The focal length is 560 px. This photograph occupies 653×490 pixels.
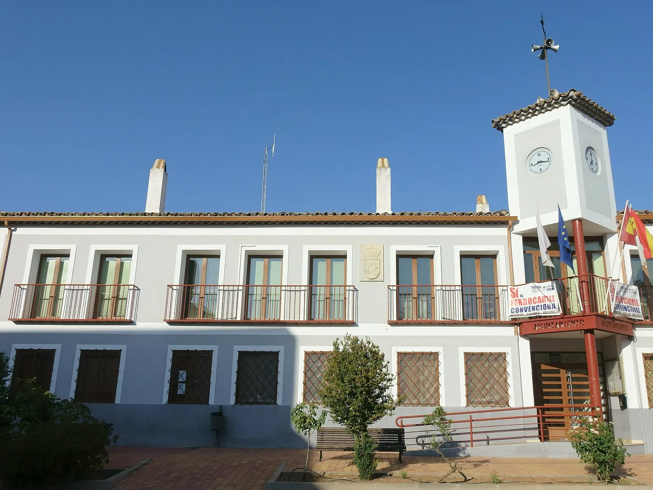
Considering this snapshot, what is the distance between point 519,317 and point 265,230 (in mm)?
8058

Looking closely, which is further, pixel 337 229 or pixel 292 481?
pixel 337 229

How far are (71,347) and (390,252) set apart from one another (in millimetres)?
9952

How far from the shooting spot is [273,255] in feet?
58.7

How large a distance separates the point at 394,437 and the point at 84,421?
6533mm

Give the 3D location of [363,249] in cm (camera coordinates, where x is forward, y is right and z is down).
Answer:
(1719, 116, 14)

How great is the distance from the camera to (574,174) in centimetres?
1585

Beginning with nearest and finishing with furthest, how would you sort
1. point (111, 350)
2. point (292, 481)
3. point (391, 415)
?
point (292, 481), point (391, 415), point (111, 350)

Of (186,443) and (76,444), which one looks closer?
(76,444)

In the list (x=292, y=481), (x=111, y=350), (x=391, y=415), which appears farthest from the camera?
(x=111, y=350)

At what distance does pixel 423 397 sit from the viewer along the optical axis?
15.6 metres

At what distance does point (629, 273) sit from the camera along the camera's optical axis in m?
16.4

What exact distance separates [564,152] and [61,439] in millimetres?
14617

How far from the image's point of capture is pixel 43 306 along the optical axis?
17.7 metres

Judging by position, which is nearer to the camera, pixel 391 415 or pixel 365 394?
pixel 365 394

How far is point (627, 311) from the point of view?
49.7 feet

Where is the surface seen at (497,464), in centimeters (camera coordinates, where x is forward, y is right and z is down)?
(1306, 407, 520)

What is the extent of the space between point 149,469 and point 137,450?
3.30m

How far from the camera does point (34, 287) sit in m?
17.7

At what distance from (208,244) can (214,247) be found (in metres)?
0.21

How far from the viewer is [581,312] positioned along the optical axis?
1493 cm

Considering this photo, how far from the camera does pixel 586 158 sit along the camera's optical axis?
16419mm

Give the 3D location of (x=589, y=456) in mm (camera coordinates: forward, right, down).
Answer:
(10641, 5117, 4120)
